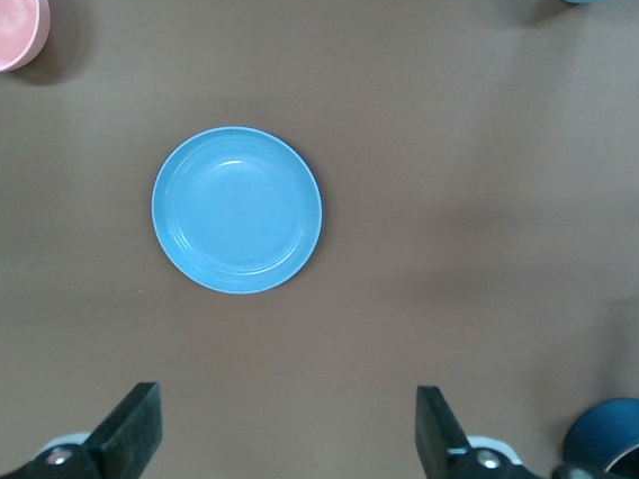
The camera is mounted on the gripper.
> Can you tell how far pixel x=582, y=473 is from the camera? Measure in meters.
roughly 0.096 m
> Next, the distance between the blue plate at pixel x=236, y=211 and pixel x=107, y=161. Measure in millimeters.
roughly 165 mm
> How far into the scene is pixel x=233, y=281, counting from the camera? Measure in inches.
roughly 21.2 in
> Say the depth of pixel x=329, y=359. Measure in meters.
roughly 0.579 m
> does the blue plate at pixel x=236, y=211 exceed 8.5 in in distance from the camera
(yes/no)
yes
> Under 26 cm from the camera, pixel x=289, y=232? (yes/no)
no
